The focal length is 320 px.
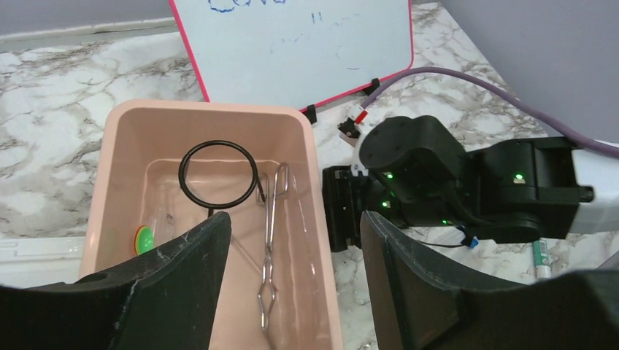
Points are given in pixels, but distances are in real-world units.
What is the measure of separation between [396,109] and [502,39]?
389mm

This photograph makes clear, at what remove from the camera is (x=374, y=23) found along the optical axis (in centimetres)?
55.5

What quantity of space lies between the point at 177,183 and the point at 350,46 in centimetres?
36.2

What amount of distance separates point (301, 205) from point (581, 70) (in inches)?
27.05

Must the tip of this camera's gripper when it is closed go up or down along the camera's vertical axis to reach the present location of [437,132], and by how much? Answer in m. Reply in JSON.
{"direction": "up", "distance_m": 0.056}

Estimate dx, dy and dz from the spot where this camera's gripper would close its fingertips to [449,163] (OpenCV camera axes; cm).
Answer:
(11.5, -3.1, 10.0)

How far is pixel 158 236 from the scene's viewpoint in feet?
1.338

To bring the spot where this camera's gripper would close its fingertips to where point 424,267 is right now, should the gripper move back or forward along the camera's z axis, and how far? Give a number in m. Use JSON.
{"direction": "back", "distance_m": 0.069}

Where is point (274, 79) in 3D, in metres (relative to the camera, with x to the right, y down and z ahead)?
(-0.059, -0.154, 0.488)

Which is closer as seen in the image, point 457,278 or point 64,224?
point 457,278

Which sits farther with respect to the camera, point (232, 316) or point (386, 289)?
point (232, 316)

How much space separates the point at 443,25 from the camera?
79.7 cm

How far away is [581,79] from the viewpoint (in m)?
0.655

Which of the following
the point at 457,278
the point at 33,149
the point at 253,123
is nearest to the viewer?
the point at 457,278

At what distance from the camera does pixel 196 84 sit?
1.744 feet

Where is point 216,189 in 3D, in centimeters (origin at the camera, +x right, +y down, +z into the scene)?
(-13.9, 1.5, 45.7)

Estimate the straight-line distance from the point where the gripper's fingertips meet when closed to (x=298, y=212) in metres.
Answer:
0.236

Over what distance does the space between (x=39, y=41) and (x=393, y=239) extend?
64.7 cm

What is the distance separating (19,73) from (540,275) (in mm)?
878

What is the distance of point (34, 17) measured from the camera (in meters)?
0.489

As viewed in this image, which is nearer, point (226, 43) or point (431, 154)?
point (431, 154)

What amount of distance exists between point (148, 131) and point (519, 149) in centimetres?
36.7

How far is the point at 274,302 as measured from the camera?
407 millimetres

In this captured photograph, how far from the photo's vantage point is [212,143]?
350 millimetres

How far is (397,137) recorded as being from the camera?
0.265 metres

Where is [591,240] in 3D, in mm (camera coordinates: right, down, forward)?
(539, 120, 603)

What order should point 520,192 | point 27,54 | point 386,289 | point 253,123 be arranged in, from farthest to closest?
point 27,54 → point 253,123 → point 520,192 → point 386,289
